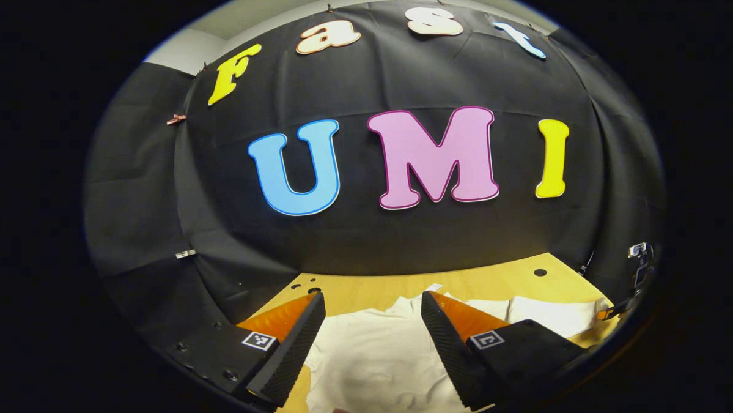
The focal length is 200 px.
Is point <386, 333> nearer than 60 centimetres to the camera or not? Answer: Yes.
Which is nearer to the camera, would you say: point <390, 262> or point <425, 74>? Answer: Point <425, 74>.
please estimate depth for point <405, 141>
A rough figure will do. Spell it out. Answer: Fifty-two centimetres.
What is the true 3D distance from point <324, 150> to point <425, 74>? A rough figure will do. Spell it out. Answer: Forty-one centimetres.
